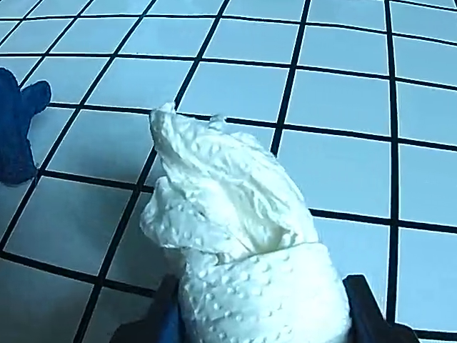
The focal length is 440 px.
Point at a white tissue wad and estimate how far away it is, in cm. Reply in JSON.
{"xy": [256, 291], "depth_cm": 8.8}
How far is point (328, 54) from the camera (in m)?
0.199
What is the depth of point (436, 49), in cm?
20.2
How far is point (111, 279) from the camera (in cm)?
13.2
